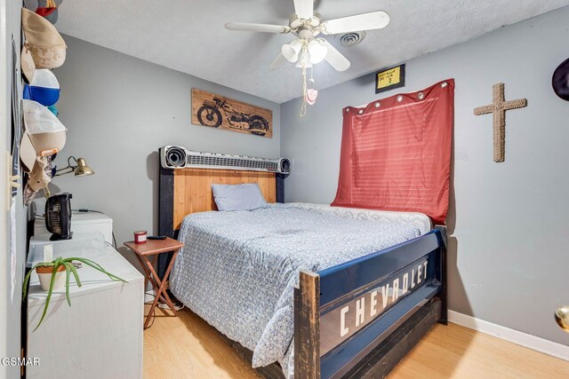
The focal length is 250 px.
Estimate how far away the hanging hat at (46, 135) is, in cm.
96.6
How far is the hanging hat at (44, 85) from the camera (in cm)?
109.3
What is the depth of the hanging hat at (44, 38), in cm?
105.6
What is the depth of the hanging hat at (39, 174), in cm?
109.2
